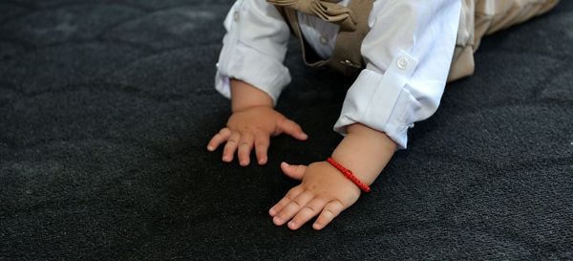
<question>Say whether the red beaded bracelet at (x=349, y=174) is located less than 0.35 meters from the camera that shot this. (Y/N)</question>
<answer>N.</answer>
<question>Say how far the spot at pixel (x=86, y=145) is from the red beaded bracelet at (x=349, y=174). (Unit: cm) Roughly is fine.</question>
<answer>26 centimeters.</answer>
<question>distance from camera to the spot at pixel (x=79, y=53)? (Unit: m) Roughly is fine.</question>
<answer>1.09 meters.</answer>
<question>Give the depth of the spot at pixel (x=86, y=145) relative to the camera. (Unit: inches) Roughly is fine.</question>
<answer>35 inches.</answer>
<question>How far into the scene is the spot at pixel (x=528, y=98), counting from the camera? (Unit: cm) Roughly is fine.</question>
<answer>91 centimeters.</answer>
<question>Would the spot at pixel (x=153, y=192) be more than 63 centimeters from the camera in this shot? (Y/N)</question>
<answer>Y.</answer>
